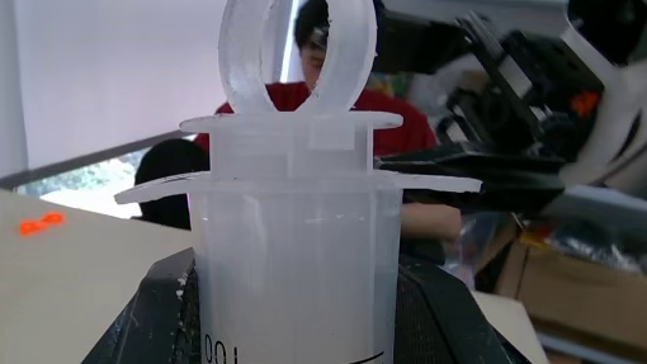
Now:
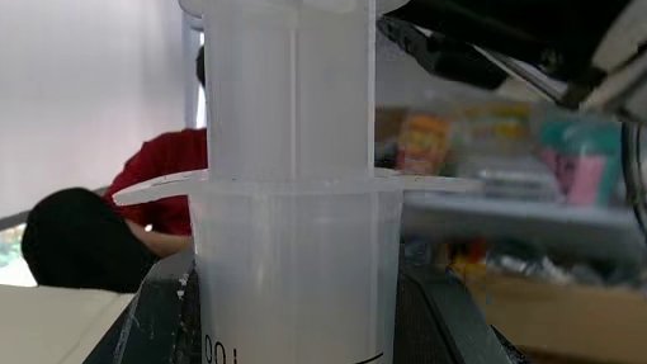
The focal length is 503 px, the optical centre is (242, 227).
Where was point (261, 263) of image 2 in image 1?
moved
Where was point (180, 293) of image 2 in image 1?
on the gripper
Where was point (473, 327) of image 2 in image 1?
on the gripper
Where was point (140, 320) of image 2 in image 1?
on the gripper
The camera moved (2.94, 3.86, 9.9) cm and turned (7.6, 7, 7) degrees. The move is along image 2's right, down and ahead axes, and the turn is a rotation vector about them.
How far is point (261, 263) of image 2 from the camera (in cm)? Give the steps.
Match in image 1: it moved, so can't triangulate
Depth by eye ≈ 7.9 cm
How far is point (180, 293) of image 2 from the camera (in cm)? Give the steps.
Match in image 1: it moves with the camera, so can't triangulate
Depth by eye ≈ 8.0 cm
